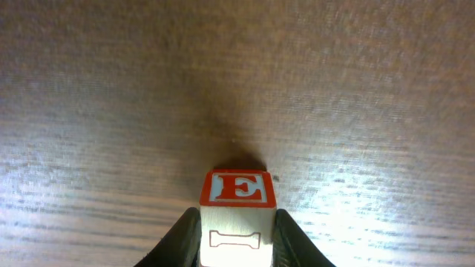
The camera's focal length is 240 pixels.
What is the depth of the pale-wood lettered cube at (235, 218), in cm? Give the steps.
Real size ≈ 2.6 cm
Opposite edges: (201, 218), (274, 218)
Size in pixels = 274 - 201 = 73 px
Distance from the camera = focal length * real size / size in pixels = 240 * 2.6 / 73 = 8.5 cm
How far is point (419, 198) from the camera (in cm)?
12.2
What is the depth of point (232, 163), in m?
0.116
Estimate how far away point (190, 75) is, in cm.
10.3
